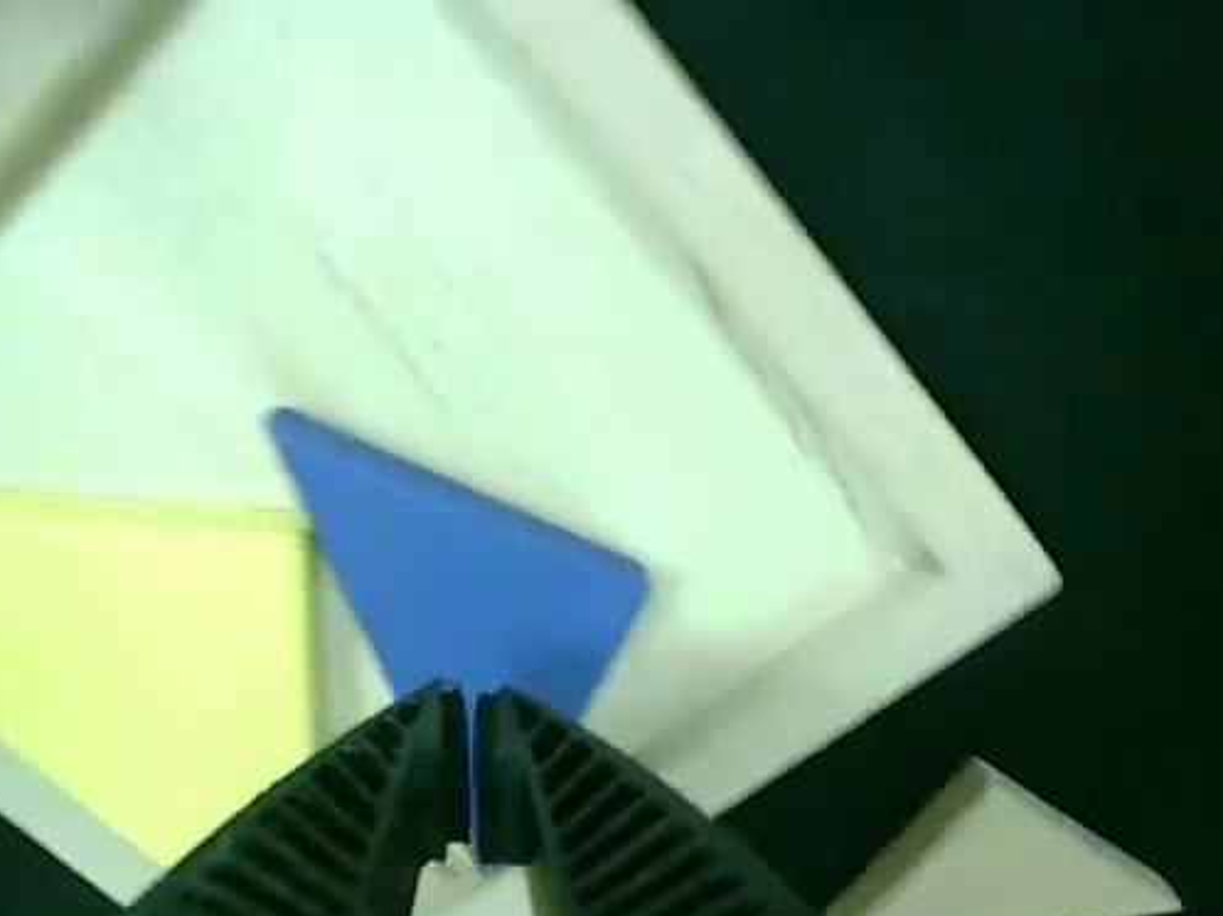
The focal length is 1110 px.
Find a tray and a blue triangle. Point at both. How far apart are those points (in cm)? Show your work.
Tray: pixel (808, 434), depth ≈ 12.9 cm
Blue triangle: pixel (466, 584), depth ≈ 13.2 cm
Difference in the image plane ≈ 4.3 cm
Depth difference = 13.2 − 12.9 = 0.3 cm
Total distance = √(difference in the image plane² + depth difference²) = √(4.3² + 0.3²) = 4.3 cm
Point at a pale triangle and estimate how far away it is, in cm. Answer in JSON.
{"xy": [997, 865], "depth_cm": 14.9}
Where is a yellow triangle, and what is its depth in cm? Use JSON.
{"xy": [84, 646], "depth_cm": 13.7}
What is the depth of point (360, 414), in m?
0.130
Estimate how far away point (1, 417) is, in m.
0.129
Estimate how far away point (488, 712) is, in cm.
12.6
